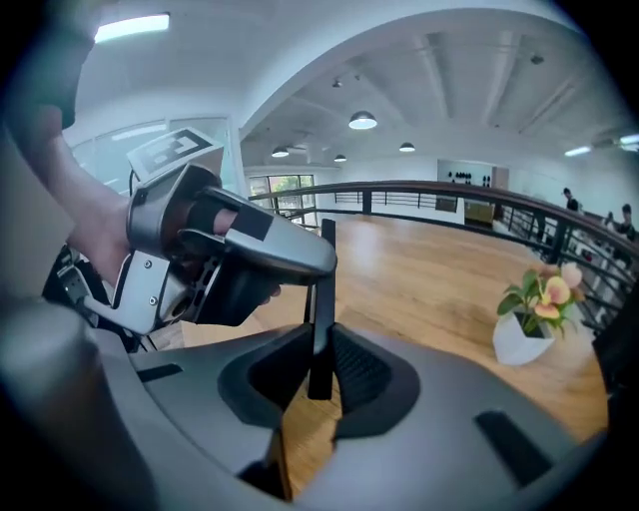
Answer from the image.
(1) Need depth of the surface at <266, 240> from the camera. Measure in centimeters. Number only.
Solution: 9.4
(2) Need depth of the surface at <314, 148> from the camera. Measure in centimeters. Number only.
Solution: 463.9
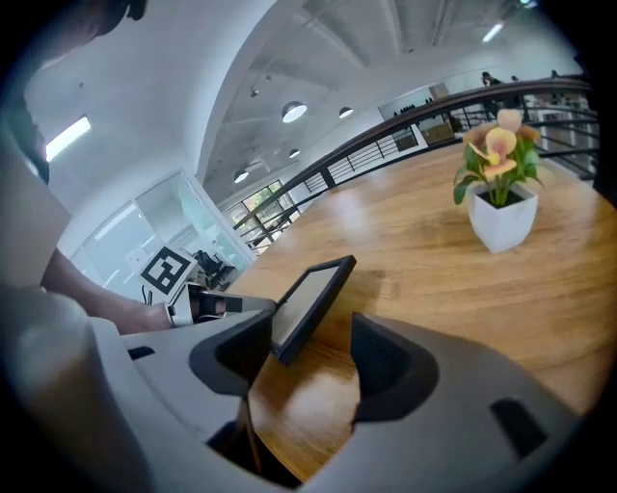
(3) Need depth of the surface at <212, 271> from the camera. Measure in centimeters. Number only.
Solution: 370.3
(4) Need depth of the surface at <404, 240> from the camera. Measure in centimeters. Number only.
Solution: 21.9
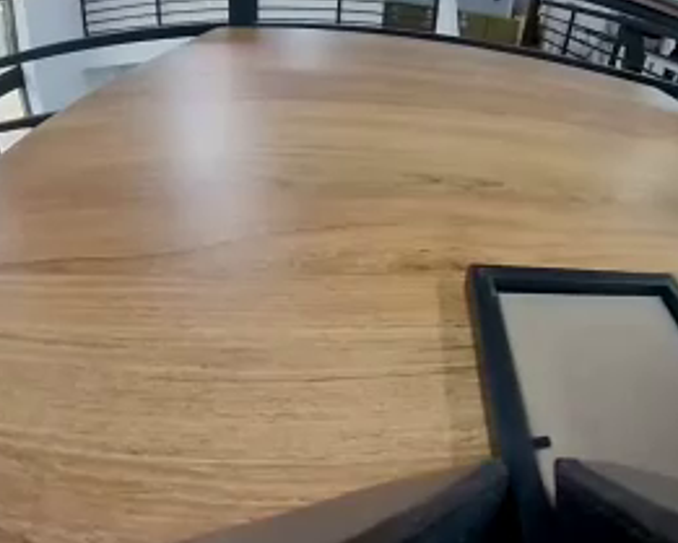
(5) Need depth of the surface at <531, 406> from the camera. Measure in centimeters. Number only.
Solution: 11.5
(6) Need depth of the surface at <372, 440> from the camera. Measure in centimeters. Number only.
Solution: 12.3
